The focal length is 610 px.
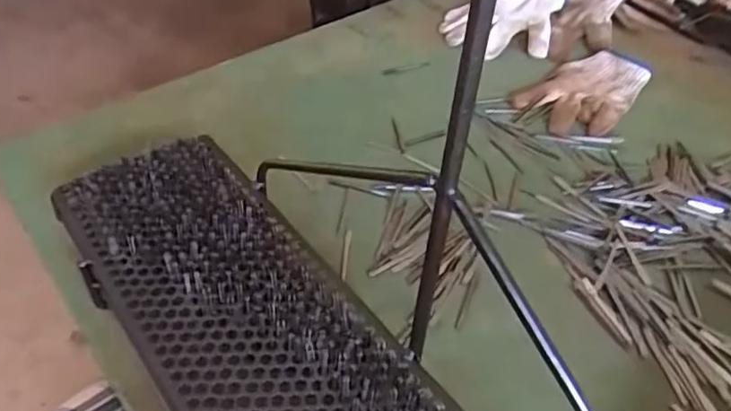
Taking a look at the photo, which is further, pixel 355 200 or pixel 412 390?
pixel 355 200

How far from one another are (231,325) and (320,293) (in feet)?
0.21

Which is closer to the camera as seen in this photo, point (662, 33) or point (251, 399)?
point (251, 399)

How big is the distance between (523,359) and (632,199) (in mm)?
242

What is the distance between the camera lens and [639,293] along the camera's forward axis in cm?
54.0

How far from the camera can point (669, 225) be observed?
0.60m

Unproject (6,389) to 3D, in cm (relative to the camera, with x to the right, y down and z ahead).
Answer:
(-66.7, 34.1, 114.5)

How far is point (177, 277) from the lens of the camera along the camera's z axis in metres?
0.45

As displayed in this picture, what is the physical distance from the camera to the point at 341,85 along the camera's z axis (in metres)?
0.75

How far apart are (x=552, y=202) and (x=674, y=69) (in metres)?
0.33

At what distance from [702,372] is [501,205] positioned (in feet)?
0.74

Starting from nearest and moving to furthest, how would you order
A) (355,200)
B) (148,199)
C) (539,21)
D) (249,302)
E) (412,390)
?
1. (412,390)
2. (249,302)
3. (148,199)
4. (355,200)
5. (539,21)

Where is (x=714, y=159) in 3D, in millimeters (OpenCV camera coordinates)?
(378, -50, 666)

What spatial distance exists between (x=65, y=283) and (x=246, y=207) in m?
0.20

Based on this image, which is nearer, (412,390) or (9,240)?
(412,390)

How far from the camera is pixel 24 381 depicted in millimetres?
1148

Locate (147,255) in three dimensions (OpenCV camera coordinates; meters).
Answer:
(-0.165, 0.038, 0.465)

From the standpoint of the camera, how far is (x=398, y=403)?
38.6cm

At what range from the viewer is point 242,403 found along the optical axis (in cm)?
38.9

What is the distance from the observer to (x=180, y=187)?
51.6 cm

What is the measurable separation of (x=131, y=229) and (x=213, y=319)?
0.11m

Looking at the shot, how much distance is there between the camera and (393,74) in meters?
0.78

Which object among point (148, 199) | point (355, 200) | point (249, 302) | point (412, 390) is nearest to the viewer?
point (412, 390)
